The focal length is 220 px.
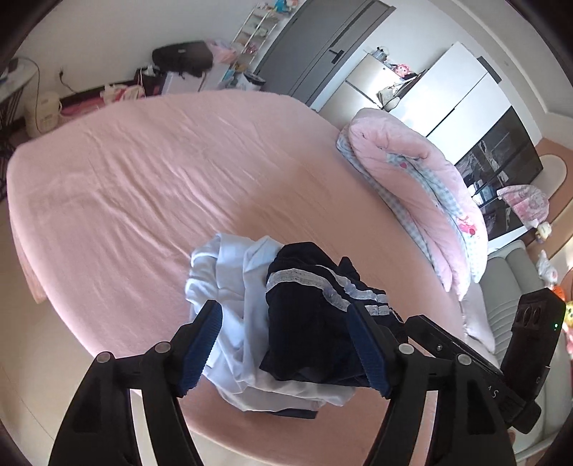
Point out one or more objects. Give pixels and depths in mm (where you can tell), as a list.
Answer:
- wrinkled pale pink fitted sheet (150, 186): 293 mm
- crumpled white cotton garment (233, 287)

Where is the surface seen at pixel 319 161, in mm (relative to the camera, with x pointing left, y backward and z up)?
(-122, -701, 282)

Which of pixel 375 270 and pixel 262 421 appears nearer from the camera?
pixel 262 421

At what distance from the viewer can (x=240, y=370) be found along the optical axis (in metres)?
0.13

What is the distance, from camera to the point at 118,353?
0.16 m

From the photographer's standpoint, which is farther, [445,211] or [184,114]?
[445,211]

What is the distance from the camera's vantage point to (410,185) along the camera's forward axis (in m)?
0.72

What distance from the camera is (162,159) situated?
332 mm

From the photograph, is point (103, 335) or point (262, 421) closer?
point (103, 335)

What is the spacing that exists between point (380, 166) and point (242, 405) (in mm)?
826

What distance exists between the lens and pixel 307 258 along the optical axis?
0.564 ft

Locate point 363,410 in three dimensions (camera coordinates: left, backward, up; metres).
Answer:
(-0.131, -0.271, -0.269)

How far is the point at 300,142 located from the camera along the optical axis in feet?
2.32

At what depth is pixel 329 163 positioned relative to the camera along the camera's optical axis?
0.75 metres

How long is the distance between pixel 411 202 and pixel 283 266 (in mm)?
785

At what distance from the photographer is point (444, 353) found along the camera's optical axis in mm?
120

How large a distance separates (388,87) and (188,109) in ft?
5.78

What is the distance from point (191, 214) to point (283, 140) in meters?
0.46
